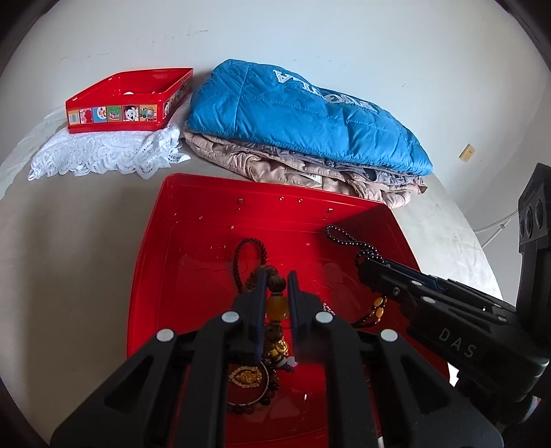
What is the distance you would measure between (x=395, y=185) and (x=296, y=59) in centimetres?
39.1

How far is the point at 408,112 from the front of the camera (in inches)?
20.86

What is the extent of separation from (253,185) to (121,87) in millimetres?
548

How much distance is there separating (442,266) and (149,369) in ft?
1.467

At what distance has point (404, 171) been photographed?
35.0cm

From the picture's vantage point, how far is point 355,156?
0.309 metres

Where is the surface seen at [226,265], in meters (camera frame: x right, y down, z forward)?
(-0.051, 0.039, 0.206)

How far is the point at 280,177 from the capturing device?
0.303m

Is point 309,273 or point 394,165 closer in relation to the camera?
point 309,273

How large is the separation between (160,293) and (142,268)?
0.063 meters

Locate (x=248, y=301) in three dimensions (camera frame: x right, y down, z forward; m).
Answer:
(-0.013, 0.032, 0.088)

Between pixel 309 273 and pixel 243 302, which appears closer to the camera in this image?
pixel 243 302

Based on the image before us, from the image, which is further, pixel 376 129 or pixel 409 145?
pixel 409 145

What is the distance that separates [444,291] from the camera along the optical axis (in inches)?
4.46

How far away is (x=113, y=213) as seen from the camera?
0.196 meters

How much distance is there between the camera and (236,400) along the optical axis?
0.126m

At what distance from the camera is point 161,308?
158mm

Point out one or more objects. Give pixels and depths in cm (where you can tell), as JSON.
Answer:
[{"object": "red tray", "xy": [207, 207], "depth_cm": 21.0}, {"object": "brown bead bracelet", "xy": [276, 303]}, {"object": "red tin", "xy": [127, 100], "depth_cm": 23.1}, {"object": "bed", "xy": [69, 241]}, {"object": "pendant", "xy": [246, 377], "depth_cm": 14.0}, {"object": "lace cloth", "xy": [103, 155]}]
